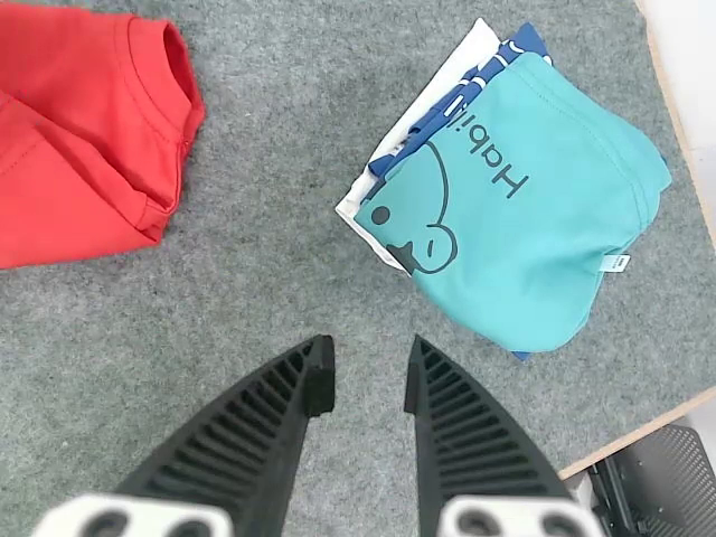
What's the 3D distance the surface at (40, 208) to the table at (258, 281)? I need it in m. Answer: about 0.114 metres
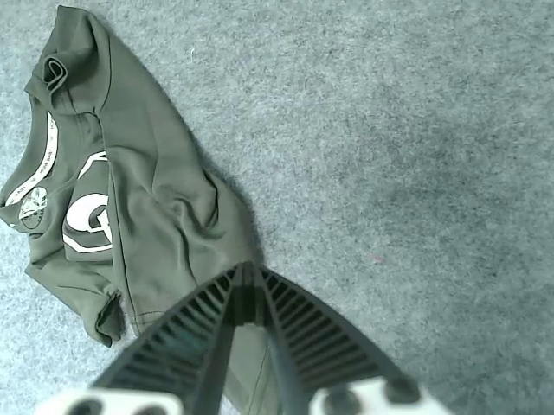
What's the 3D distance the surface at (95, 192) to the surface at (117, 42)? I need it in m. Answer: about 0.139 metres
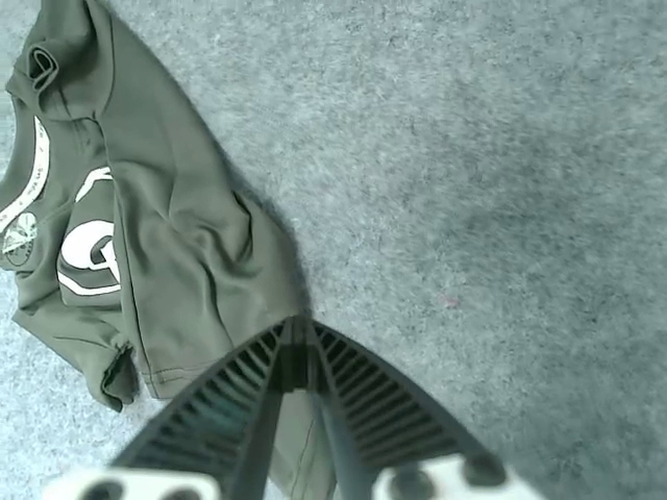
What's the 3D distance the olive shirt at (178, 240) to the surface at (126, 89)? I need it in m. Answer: about 0.116 metres
